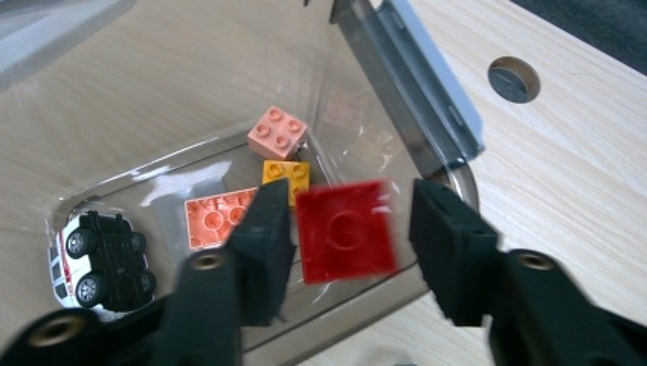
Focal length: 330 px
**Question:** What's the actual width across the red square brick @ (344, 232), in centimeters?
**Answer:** 2.6

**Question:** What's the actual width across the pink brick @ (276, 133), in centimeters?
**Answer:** 3.4

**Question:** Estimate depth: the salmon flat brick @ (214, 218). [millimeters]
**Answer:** 213

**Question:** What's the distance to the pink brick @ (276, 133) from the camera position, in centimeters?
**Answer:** 23.8

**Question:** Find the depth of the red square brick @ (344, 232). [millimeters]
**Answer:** 97

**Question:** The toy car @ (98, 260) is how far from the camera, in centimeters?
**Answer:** 18.4

